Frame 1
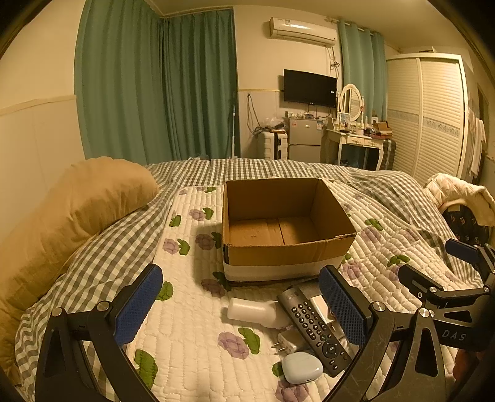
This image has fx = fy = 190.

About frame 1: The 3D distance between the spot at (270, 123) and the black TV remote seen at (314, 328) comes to 2.008 m.
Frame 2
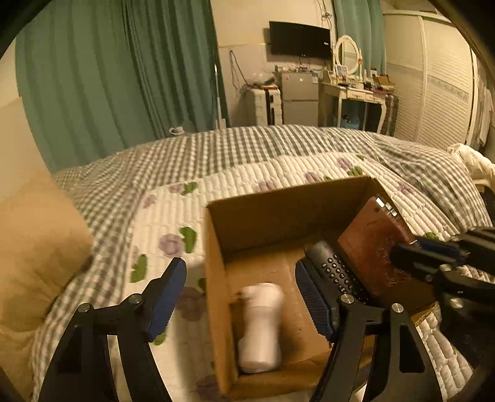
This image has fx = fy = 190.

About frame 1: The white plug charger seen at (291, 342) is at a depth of 0.208 m.
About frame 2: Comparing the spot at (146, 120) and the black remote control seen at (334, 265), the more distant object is the spot at (146, 120).
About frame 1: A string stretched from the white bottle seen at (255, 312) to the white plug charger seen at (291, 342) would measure 0.069 m.
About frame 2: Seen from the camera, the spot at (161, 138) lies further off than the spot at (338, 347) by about 2.005 m.
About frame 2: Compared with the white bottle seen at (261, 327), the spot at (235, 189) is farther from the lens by 0.193 m.
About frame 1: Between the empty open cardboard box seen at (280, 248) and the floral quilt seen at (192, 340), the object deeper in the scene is the empty open cardboard box.
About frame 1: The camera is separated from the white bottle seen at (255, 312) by 0.242 m.
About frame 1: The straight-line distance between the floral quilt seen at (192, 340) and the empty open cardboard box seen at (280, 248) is 0.168 m.
